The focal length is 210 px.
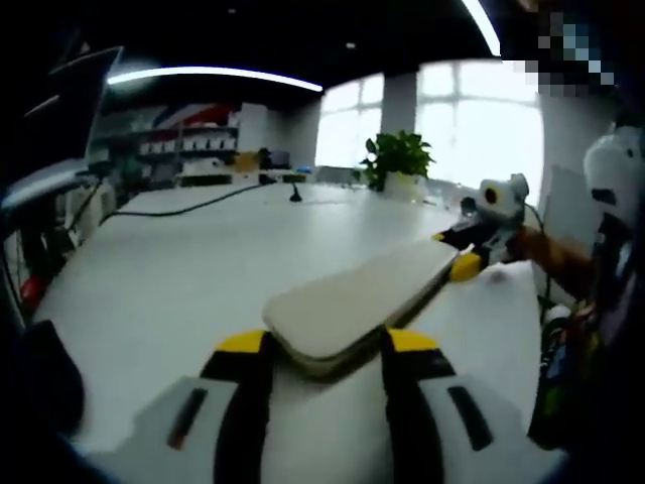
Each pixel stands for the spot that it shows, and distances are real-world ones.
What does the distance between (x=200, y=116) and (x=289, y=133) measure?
7.829ft

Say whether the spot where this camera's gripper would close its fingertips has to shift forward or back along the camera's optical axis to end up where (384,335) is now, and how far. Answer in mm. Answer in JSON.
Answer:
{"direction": "back", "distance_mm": 21}

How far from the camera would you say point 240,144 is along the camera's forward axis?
4.278 meters

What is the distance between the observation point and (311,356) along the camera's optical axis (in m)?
0.084

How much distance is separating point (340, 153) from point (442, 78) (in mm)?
2309

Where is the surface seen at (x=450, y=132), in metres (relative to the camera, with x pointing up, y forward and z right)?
(1.316, 2.031, 1.515)

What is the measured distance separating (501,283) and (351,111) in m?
3.914

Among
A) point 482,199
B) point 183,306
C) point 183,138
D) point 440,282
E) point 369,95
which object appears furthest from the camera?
point 183,138

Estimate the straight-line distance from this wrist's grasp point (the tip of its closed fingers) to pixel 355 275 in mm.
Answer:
42

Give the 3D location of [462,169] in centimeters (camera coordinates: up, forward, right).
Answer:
(82.3, 203.6, 158.9)

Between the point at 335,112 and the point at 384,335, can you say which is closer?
the point at 384,335

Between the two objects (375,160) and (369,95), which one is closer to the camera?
(375,160)

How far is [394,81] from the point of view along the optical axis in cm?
243.2

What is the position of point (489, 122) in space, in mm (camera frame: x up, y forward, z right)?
(1334, 1589, 1841)

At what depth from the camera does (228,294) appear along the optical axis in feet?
0.496

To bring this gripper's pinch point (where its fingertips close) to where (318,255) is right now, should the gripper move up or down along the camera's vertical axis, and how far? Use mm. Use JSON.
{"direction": "up", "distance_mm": 31}

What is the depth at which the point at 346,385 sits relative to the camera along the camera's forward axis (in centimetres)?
8.9

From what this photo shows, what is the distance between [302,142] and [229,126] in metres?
1.834

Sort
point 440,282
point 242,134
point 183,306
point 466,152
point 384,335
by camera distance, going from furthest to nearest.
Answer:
point 242,134
point 466,152
point 440,282
point 183,306
point 384,335

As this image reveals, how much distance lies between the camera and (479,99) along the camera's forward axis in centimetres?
158.5

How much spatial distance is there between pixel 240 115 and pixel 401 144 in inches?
185.34

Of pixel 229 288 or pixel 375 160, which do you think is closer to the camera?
pixel 229 288

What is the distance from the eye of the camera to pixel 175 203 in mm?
469

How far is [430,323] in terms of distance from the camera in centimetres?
14.0

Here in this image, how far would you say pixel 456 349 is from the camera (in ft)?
0.363

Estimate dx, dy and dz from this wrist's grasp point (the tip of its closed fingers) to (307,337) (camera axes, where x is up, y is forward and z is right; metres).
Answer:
(0.003, -0.031, -0.007)

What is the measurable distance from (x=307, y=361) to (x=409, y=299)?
80 millimetres
